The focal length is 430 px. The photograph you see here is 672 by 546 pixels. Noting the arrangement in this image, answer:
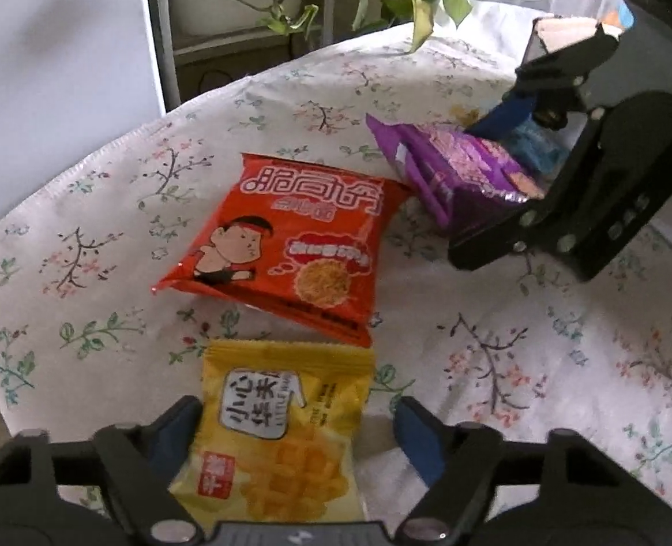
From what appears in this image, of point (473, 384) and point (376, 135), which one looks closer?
point (473, 384)

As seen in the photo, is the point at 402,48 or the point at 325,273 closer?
the point at 325,273

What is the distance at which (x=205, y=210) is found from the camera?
232mm

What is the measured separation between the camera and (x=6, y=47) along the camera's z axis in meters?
0.179

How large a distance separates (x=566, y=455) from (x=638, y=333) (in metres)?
0.172

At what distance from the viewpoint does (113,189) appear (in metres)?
0.244

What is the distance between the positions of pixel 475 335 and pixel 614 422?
8.4 centimetres

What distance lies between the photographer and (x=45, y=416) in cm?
14.6

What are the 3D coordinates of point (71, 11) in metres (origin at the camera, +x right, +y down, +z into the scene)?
(-0.157, -0.167, 0.191)

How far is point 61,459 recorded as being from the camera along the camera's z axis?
2.91 inches

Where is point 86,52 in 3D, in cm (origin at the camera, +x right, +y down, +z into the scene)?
(-15.7, -14.8, 21.8)

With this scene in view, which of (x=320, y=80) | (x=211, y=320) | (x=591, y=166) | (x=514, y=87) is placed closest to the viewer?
(x=591, y=166)

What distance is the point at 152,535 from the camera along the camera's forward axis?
53 millimetres

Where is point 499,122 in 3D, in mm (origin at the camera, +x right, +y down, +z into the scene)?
(99, -92, 236)

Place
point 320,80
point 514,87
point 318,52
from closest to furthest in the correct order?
1. point 514,87
2. point 320,80
3. point 318,52

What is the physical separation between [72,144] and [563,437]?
0.325 m

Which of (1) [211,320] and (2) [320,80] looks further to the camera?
(2) [320,80]

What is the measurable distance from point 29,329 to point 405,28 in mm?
474

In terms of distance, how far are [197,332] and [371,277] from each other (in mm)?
78

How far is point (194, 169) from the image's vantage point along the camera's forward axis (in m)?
0.258

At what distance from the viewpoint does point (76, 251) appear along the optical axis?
208mm

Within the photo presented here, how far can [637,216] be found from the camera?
0.406 feet

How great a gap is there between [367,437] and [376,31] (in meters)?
0.451
